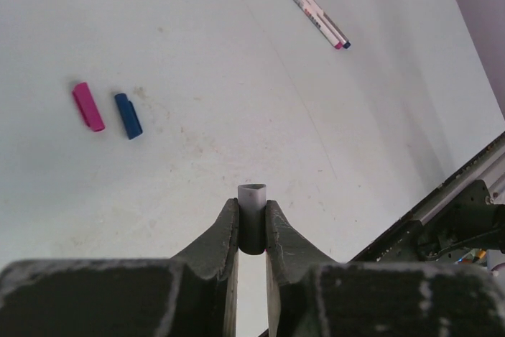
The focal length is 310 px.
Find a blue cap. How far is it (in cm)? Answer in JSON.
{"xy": [123, 103], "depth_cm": 27.4}
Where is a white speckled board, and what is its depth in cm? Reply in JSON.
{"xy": [348, 126], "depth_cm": 40.2}
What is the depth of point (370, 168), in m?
0.409
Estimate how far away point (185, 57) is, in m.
0.315
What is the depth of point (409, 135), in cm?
45.4
